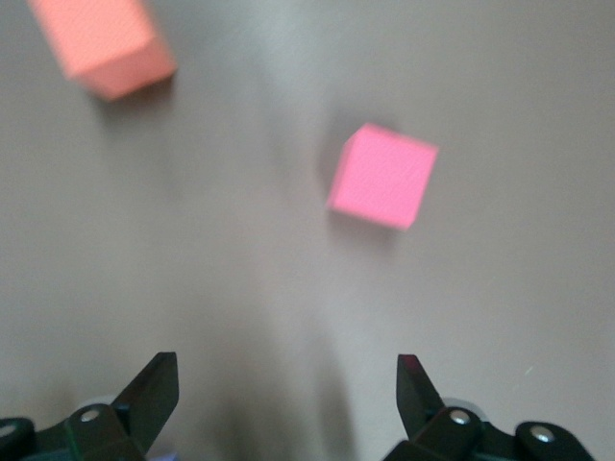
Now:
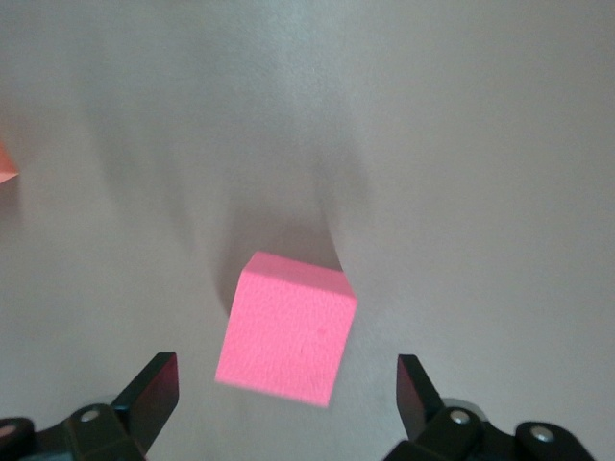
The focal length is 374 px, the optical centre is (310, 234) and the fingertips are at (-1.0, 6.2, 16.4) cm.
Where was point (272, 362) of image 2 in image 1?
[374, 192]
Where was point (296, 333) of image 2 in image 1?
[393, 172]
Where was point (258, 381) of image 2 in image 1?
[365, 204]
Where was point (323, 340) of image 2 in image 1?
[410, 179]
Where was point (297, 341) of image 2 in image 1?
[392, 179]
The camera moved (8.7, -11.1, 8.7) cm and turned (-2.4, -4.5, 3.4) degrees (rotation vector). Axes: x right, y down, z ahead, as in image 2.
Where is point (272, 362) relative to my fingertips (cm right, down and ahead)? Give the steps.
In image 1: (374, 192)
Lens distortion: small
Without the rotation = (374, 192) rotated by (2.4, 4.5, -3.4) degrees = (402, 171)
Disparity in y = 171 - 362 = -191 px
Pixels from centre = 171 - 234 = -63 px
Depth = (focal length * move down - pixels from centre * move ahead) / disparity = (374 * (-11.1) - (-63) * 8.7) / (-191) = (-4151.4 - (-548.1)) / (-191) = -3603.3 / (-191) = 18.9 cm
Right of the camera = (x - centre x) * depth / focal length = (272 - 310) * 18.9 / 374 = -1.9 cm
Down from the camera = (y - centre y) * depth / focal length = (362 - 234) * 18.9 / 374 = 6.5 cm
Offset = (right, down, depth) - fingertips = (-1.9, 6.5, 18.9) - (-1.0, 6.2, 16.4) = (-0.9, 0.3, 2.5) cm
Between the fingers? no
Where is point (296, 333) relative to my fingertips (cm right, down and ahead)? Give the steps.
In image 1: (393, 172)
Lens distortion: small
Without the rotation = (393, 172) rotated by (2.4, 4.5, -3.4) degrees = (421, 148)
Disparity in y = 148 - 333 = -185 px
Pixels from centre = 148 - 234 = -86 px
Depth = (focal length * move down - pixels from centre * move ahead) / disparity = (374 * (-11.1) - (-86) * 8.7) / (-185) = (-4151.4 - (-748.2)) / (-185) = -3403.2 / (-185) = 18.4 cm
Right of the camera = (x - centre x) * depth / focal length = (296 - 310) * 18.4 / 374 = -0.7 cm
Down from the camera = (y - centre y) * depth / focal length = (333 - 234) * 18.4 / 374 = 4.9 cm
Offset = (right, down, depth) - fingertips = (-0.7, 4.9, 18.4) - (-1.0, 6.2, 16.4) = (0.3, -1.3, 2.0) cm
Between the fingers? no
